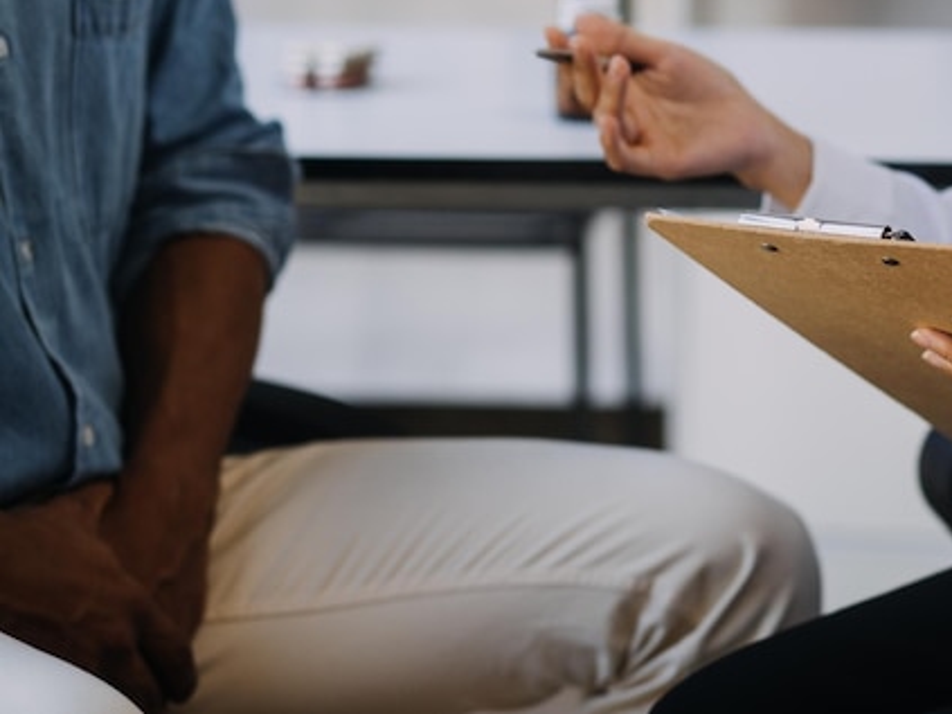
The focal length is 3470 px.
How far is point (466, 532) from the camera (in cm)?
224.3
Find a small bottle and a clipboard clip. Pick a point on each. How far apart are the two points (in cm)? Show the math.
Small bottle: pixel (568, 23), depth ≈ 260.1 cm
Clipboard clip: pixel (822, 226), depth ≈ 186.3 cm
Difference across the image ≈ 22.7 cm
Depth difference = 260.1 − 186.3 = 73.8 cm
Distance = √(difference across the image² + depth difference²) = √(22.7² + 73.8²) = 77.2 cm
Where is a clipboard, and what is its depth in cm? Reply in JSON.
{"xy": [903, 298], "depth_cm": 186.7}
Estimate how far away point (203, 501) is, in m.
2.19
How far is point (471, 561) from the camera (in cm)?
222.5
